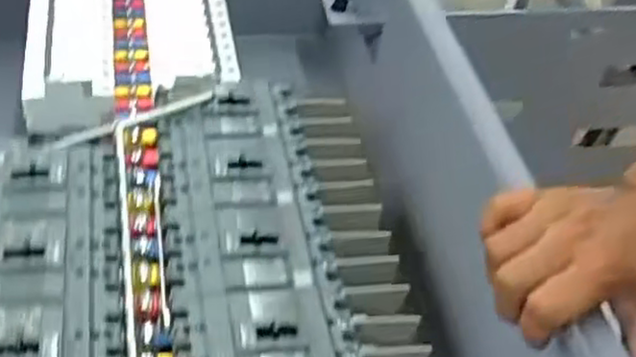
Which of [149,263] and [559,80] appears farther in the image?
[559,80]

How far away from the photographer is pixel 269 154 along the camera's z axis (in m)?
0.59

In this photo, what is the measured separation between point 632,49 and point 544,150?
0.940 feet

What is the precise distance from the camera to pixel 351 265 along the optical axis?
551mm

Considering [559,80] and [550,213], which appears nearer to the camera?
[550,213]

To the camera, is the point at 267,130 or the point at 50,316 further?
the point at 267,130

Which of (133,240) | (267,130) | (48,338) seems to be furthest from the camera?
(267,130)

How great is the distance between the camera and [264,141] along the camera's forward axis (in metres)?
0.59

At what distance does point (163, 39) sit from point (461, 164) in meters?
0.36

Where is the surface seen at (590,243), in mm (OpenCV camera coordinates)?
(157, 38, 457)

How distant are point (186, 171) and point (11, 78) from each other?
45.4cm

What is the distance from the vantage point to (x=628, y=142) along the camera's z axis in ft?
5.68

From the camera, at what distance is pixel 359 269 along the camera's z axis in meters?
0.55

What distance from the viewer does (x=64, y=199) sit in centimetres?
51.1

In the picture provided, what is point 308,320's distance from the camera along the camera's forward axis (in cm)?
50.3

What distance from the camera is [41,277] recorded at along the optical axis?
1.541 feet

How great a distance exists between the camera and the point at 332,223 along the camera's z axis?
56.8 cm

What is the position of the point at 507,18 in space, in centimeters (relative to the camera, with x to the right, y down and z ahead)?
(34.7, -30.8, 141.3)

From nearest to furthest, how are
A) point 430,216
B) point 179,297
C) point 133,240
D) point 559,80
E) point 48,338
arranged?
1. point 48,338
2. point 179,297
3. point 133,240
4. point 430,216
5. point 559,80

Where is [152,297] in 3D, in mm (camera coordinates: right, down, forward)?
(-128, 91, 519)

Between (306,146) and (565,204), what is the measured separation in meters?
0.22

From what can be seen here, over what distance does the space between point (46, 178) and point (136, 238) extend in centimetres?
8.8

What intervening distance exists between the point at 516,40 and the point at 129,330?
3.808ft
